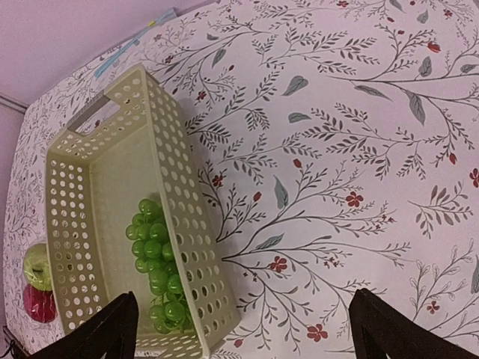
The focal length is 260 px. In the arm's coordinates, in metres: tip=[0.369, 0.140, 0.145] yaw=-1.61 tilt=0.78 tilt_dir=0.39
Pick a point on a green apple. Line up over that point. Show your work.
Green apple: pixel (35, 262)
Going straight down, the gripper lands at: (301, 270)
Gap right in the picture ≈ -0.370 m
Gap up in the picture ≈ -0.018 m (measured parallel to the ground, though from here the point appears above the landing spot)
Picture right, in the arm's axes = (cos(yaw), sin(yaw)) = (cos(-1.61), sin(-1.61)) = (-0.039, -0.999)
Picture up, in the arm's axes = (-sin(yaw), cos(yaw)) = (0.999, -0.039)
Move = gap right × picture right + gap up × picture up = -0.370 × (-0.039, -0.999) + (-0.018) × (0.999, -0.039) = (-0.004, 0.370) m
New position = tip + move = (0.369, 0.140) + (-0.004, 0.370) = (0.365, 0.510) m
Length of the move = √((-0.004)² + 0.370²) = 0.370 m
Lined up before moving (within 0.02 m)? 0.370 ≥ 0.02, so no
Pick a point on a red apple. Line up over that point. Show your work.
Red apple: pixel (39, 302)
Going straight down, the gripper lands at: (301, 270)
Gap right in the picture ≈ -0.390 m
Gap up in the picture ≈ -0.089 m
Picture right, in the arm's axes = (cos(yaw), sin(yaw)) = (cos(-1.61), sin(-1.61)) = (-0.039, -0.999)
Picture up, in the arm's axes = (-sin(yaw), cos(yaw)) = (0.999, -0.039)
Move = gap right × picture right + gap up × picture up = -0.390 × (-0.039, -0.999) + (-0.089) × (0.999, -0.039) = (-0.074, 0.393) m
New position = tip + move = (0.369, 0.140) + (-0.074, 0.393) = (0.295, 0.533) m
Length of the move = √((-0.074)² + 0.393²) = 0.400 m
Lined up before moving (within 0.02 m)? 0.400 ≥ 0.02, so no
